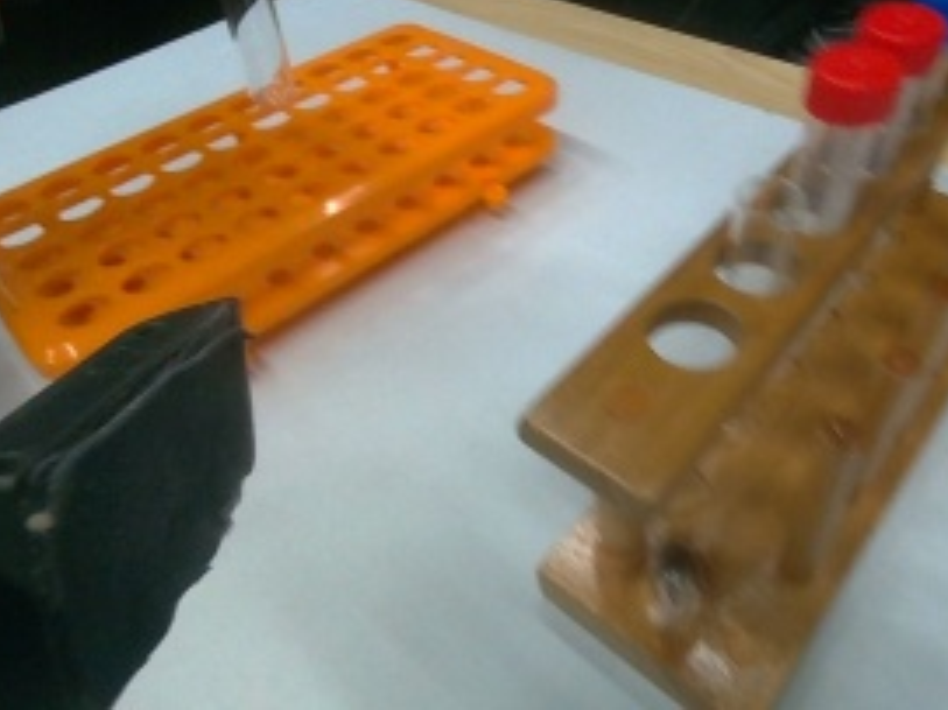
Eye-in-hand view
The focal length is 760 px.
Of the two objects, the red cap at (855,71) and the orange rack at (250,204), the one with the shorter real length is the red cap.
The vertical direction in the picture that takes the orange rack at (250,204) to the red cap at (855,71) is up.
toward the red cap at (855,71), the camera-relative depth direction for the orange rack at (250,204): closer
The orange rack at (250,204) lies, in relation to the red cap at (855,71), on the left side of it in the image.
